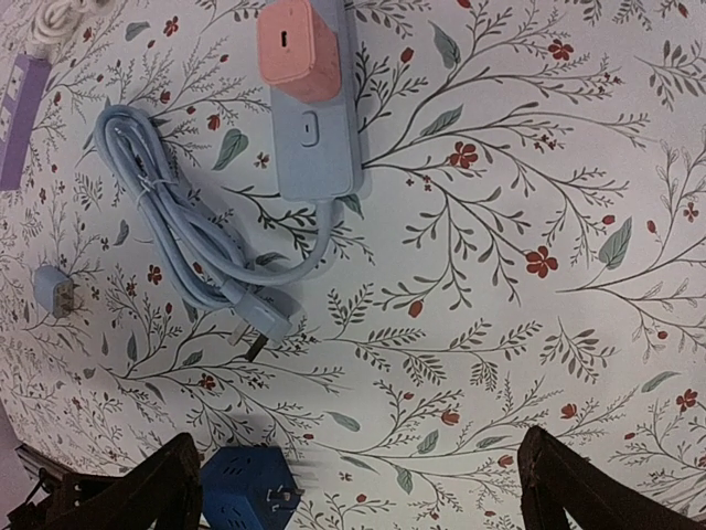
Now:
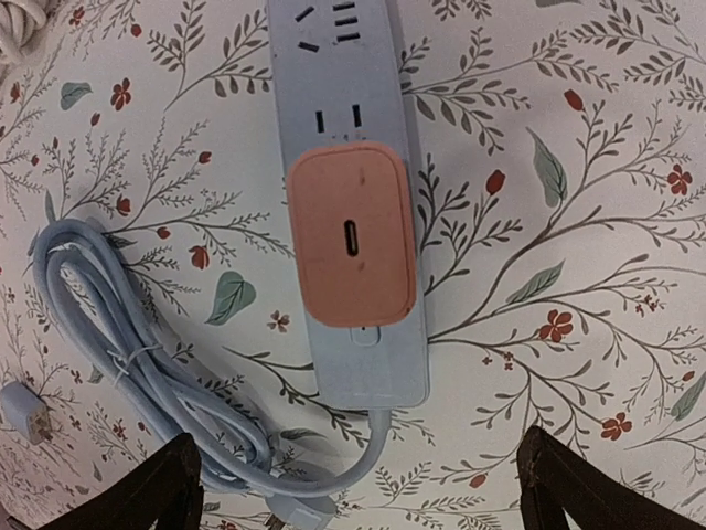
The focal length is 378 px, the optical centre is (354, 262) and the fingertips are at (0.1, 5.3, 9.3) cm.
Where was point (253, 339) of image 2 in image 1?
[243, 177]
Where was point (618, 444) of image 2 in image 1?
[547, 283]
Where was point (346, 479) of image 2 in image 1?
[298, 270]
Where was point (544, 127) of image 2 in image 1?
[441, 19]
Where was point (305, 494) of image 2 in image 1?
[260, 279]
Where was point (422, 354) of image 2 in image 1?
[347, 150]
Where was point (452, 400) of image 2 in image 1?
[385, 217]
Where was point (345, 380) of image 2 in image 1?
[296, 176]
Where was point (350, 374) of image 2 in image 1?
[299, 171]
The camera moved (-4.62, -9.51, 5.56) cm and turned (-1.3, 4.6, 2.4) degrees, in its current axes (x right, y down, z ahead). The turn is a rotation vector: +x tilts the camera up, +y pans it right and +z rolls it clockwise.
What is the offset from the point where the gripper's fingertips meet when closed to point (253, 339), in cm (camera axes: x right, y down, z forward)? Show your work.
Match in image 1: (243, 177)
Lens distortion: small
With the camera's turn undone = (243, 177) rotated by (1.3, -4.6, -2.4) degrees = (205, 171)
Disparity in y = 171 - 339 = -168 px
Pixels from centre = 171 - 262 = -91 px
Depth = (focal length * move down - pixels from centre * move ahead) / disparity = (378 * (-9.51) - (-91) * 5.56) / (-168) = (-3594.78 - (-505.96)) / (-168) = -3088.82 / (-168) = 18.4 cm
Right of the camera ~ -5.1 cm
Down from the camera ~ 3.9 cm
Offset = (right, down, depth) - fingertips = (-5.1, 3.9, 18.4) - (0.1, 5.3, 9.3) = (-5.2, -1.4, 9.1) cm
Between the fingers? no
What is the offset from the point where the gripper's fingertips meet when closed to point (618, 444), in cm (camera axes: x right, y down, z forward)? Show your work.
Match in image 1: (547, 283)
Lens distortion: too large to triangulate
Estimated depth ~ 15.3 cm
Right of the camera ~ 14.3 cm
Down from the camera ~ 9.8 cm
Offset = (right, down, depth) - fingertips = (14.3, 9.8, 15.3) - (0.1, 5.3, 9.3) = (14.2, 4.5, 6.0) cm
Between the fingers? no
